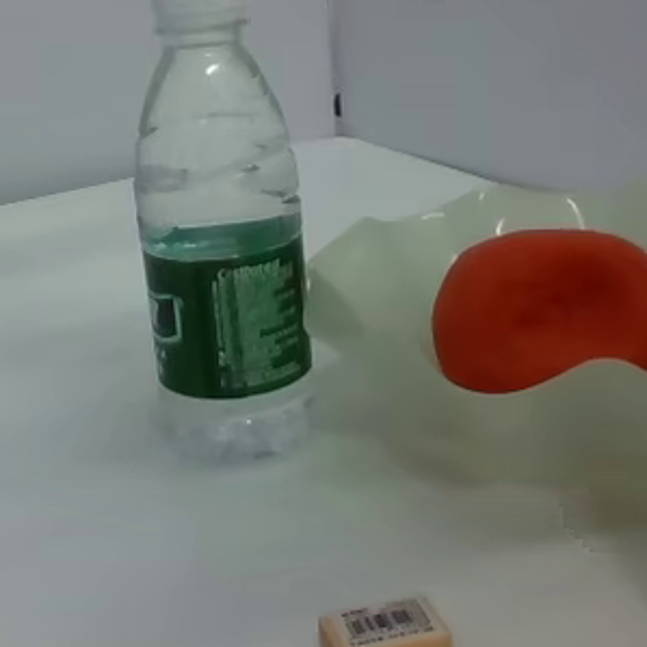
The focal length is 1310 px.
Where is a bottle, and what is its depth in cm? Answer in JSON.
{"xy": [215, 161], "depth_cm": 45.2}
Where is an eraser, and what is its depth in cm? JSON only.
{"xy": [384, 643], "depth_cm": 35.7}
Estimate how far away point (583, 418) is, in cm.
41.3
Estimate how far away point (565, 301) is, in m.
0.473
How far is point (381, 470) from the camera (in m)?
0.478
